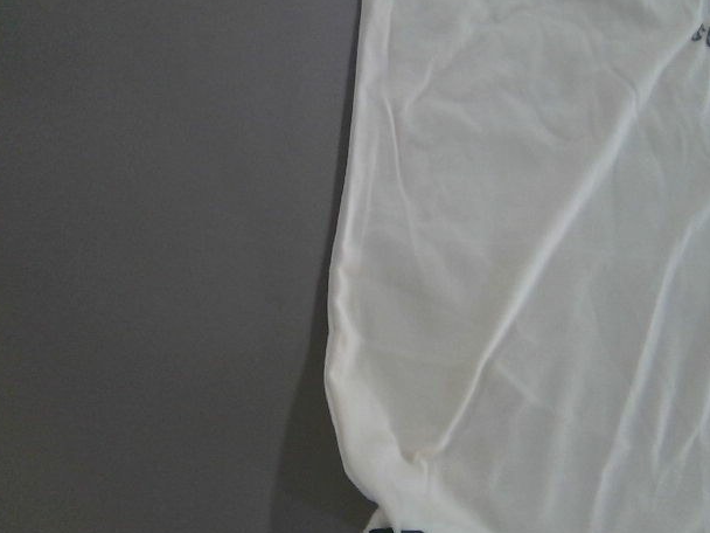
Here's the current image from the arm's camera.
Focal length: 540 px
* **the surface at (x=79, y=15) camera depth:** 0.183 m
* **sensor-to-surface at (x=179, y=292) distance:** 0.185 m
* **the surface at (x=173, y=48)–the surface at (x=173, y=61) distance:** 0.005 m
